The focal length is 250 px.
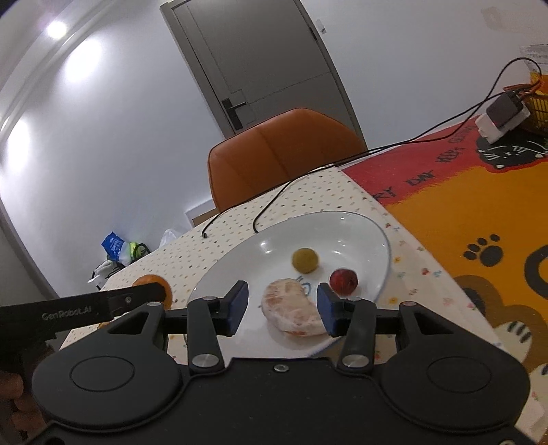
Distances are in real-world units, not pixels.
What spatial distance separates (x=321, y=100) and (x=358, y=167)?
1325 millimetres

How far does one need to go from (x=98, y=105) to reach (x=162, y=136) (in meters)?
0.650

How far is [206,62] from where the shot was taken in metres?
1.416

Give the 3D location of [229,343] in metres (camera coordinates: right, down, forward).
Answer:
(-0.048, 0.109, 0.218)

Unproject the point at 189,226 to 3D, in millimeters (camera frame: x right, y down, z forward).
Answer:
(-702, 0, 1870)

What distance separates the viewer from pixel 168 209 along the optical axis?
181.0 centimetres

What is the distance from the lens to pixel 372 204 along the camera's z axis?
0.332m

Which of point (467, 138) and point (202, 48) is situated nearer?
point (467, 138)

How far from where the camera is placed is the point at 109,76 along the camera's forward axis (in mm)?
1343

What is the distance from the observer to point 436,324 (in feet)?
0.229

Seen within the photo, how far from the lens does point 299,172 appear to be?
763 millimetres

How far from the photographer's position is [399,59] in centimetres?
80.1

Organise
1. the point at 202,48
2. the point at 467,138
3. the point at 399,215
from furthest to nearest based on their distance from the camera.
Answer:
the point at 202,48, the point at 467,138, the point at 399,215

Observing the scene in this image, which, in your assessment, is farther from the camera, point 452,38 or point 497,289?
point 452,38

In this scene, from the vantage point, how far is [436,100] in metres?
0.740

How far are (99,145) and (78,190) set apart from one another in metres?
0.459

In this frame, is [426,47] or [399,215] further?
[426,47]

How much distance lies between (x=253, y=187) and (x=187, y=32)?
1487 mm

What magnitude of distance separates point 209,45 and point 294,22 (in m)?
0.597

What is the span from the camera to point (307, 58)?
1.459 metres

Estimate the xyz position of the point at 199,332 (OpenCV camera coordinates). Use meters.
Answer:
(-0.025, 0.032, 0.070)

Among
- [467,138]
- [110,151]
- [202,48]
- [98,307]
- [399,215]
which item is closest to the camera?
[98,307]

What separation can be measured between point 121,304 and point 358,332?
0.149m
